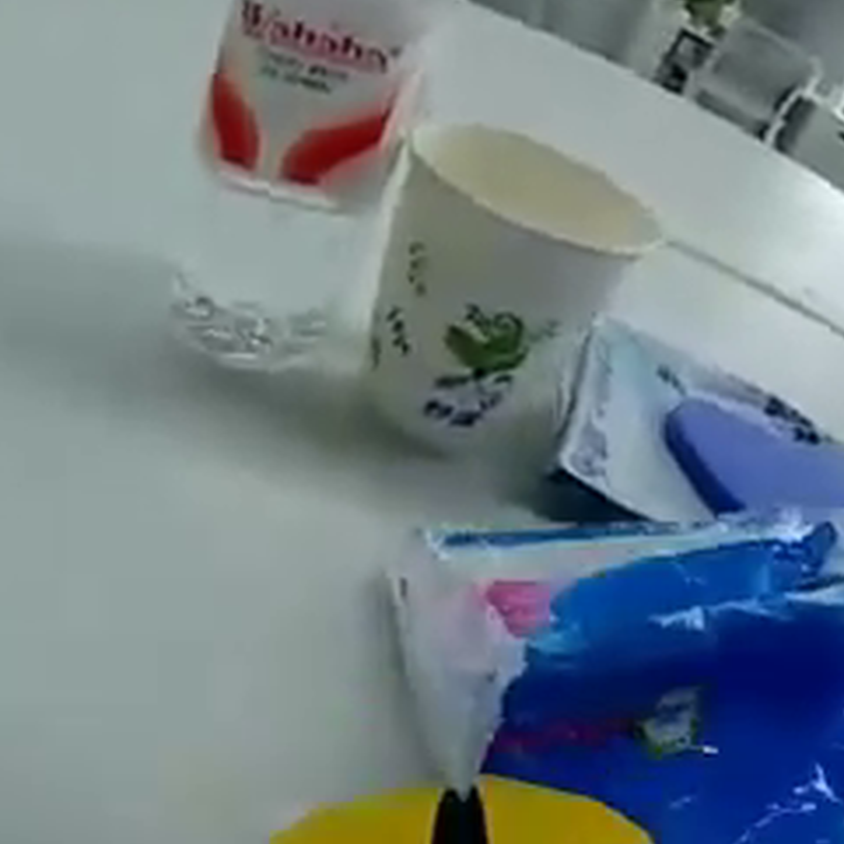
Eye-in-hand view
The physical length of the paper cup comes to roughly 9.4 centimetres.
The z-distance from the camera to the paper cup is 16.7 centimetres.
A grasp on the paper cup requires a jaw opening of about 5.7 centimetres.
